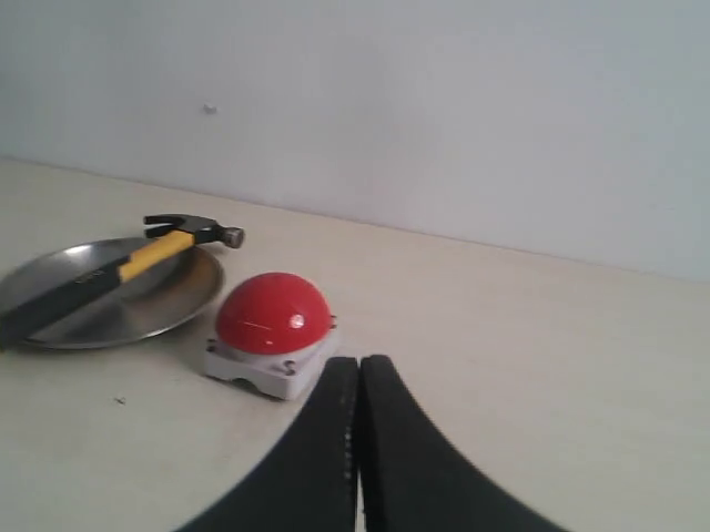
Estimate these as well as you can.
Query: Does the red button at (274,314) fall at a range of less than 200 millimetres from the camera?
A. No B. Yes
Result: A
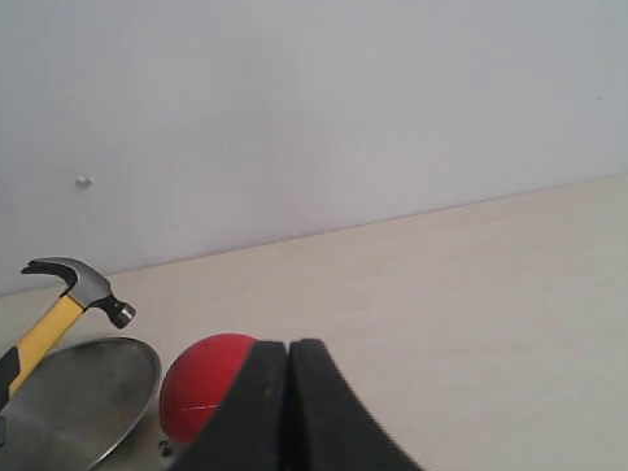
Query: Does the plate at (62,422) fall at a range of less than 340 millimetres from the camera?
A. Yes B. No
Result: B
